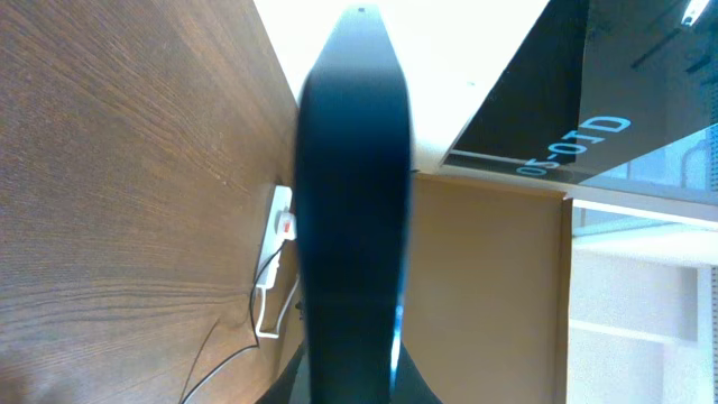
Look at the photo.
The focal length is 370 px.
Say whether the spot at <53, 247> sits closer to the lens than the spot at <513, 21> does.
yes

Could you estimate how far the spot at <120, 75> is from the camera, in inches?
Roughly 11.2 inches.

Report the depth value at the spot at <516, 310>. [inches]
The depth is 40.9 inches.

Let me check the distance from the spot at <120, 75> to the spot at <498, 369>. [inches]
Around 42.3 inches.

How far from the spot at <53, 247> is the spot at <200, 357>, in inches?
Close to 12.7 inches.

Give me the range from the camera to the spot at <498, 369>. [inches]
39.3 inches.

